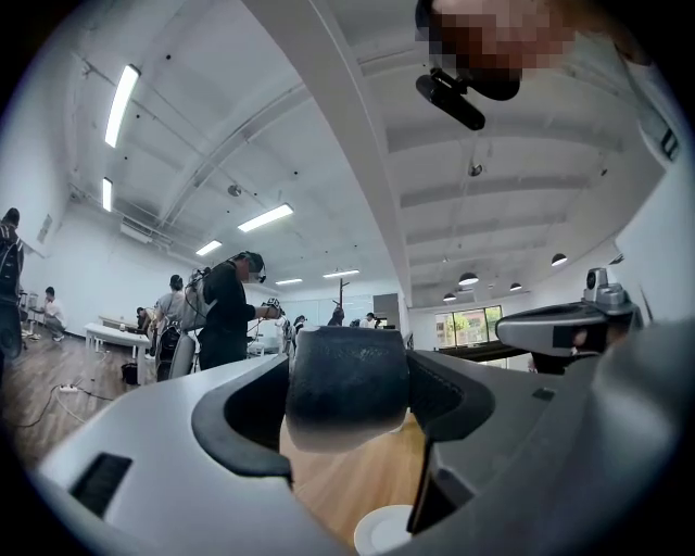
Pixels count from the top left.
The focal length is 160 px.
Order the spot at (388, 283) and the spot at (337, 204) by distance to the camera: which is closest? The spot at (337, 204).
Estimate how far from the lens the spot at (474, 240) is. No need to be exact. About 14 feet.
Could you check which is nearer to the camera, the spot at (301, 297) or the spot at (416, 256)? The spot at (416, 256).
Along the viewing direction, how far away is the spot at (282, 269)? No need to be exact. About 22 feet.
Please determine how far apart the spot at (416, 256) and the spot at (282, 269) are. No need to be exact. About 18 feet.
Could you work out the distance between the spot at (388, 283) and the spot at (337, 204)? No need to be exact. About 12 feet.
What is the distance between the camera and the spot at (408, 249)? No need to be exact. About 17 feet.
